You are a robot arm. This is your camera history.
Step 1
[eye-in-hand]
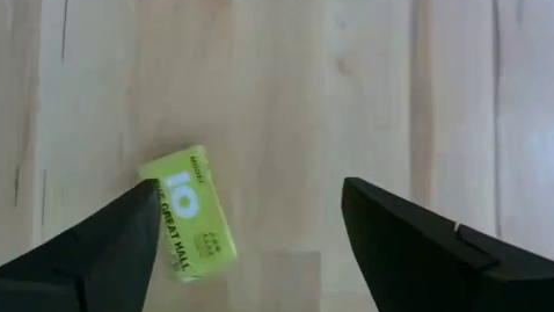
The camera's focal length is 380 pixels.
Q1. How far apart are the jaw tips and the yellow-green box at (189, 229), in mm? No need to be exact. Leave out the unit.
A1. 62

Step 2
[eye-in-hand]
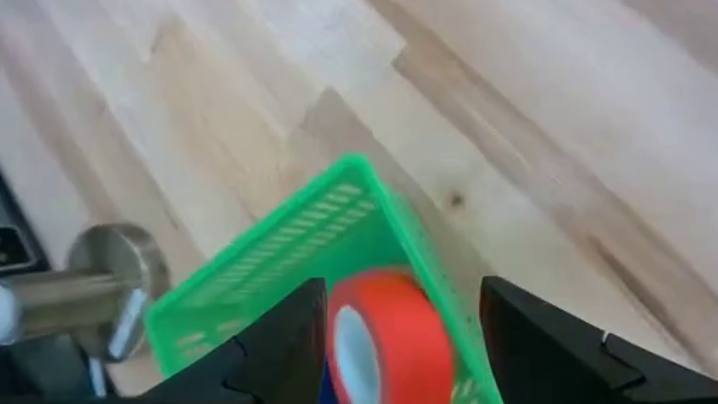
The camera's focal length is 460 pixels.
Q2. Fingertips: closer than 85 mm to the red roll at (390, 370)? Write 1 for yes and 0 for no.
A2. 1

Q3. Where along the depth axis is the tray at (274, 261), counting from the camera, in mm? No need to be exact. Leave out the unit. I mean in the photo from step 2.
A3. 227

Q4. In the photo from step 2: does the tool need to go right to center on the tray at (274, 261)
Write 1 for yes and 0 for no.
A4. 0

